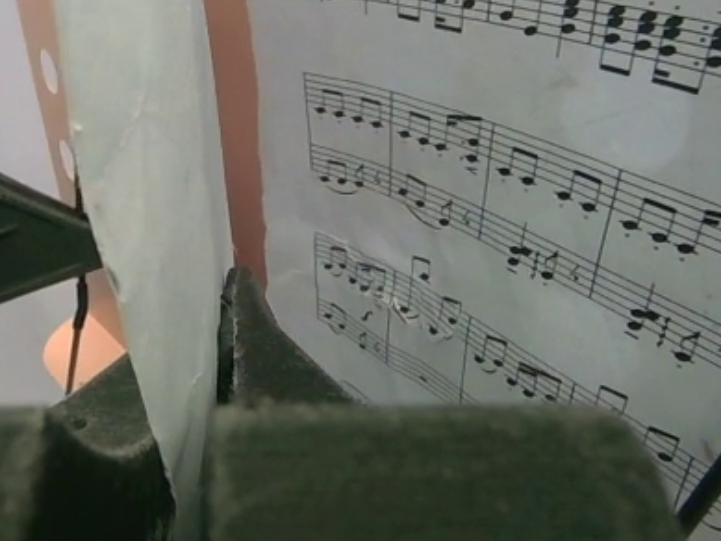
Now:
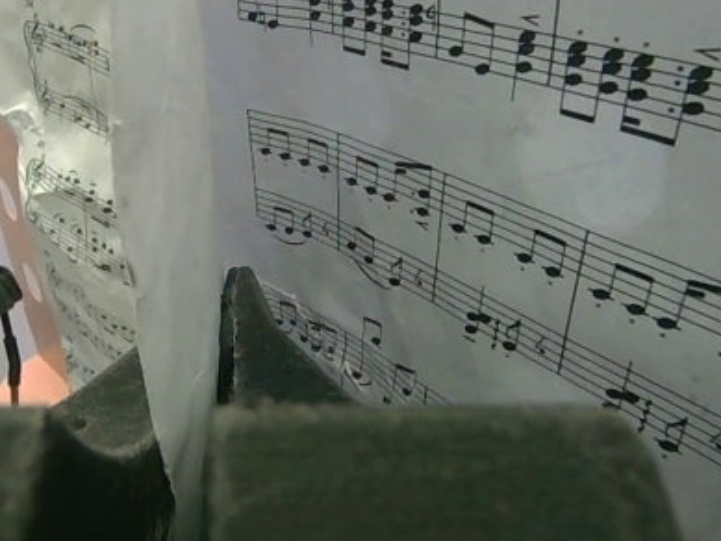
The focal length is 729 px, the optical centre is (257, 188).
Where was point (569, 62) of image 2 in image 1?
[609, 23]
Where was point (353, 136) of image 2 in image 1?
[406, 93]
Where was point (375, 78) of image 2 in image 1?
[428, 41]
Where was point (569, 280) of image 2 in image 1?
[603, 214]
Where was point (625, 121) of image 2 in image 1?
[656, 73]
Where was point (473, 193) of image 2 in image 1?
[519, 140]
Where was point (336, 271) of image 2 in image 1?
[387, 216]
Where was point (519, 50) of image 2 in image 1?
[564, 14]
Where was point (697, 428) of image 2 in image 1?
[708, 340]
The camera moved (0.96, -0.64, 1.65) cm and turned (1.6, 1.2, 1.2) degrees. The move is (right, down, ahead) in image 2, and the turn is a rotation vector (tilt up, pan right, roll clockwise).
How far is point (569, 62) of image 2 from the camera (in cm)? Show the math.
Match in image 1: (609, 23)
Lens distortion: small
Without the rotation = (609, 23) rotated by (-1.6, -1.2, -1.2) degrees = (585, 39)
Parallax in y = 39 - 62 = -23 px
Pixels from centre = 39 - 188 = -149 px
Depth = (focal length · move down - pixels from centre · move ahead) / parallax = (729 · (-0.64) - (-149) · 1.65) / (-23) = (-466.56 - (-245.85)) / (-23) = -220.71 / (-23) = 9.6 cm
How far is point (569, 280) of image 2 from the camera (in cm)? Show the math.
Match in image 1: (603, 214)
Lens distortion: small
Without the rotation = (603, 214) rotated by (-1.6, -1.2, -1.2) degrees = (586, 227)
Parallax in y = 227 - 280 = -53 px
Pixels from centre = 227 - 188 = 39 px
Depth = (focal length · move down - pixels from centre · move ahead) / parallax = (729 · (-0.64) - 39 · 1.65) / (-53) = (-466.56 - 64.35) / (-53) = -530.91 / (-53) = 10.0 cm
